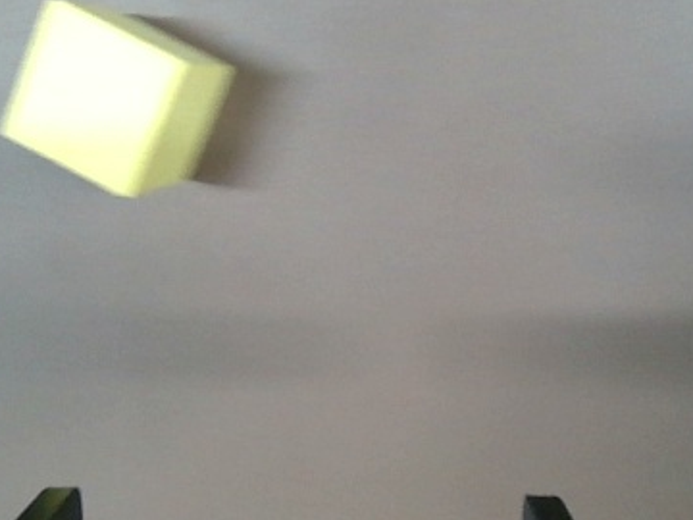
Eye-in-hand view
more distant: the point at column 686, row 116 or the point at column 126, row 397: the point at column 126, row 397
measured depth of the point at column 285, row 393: 375 mm
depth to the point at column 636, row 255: 332 mm
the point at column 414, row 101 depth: 334 mm
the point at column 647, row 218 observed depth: 327 mm
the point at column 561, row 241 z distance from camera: 336 mm
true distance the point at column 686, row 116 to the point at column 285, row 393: 225 mm
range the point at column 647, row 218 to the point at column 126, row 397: 272 mm
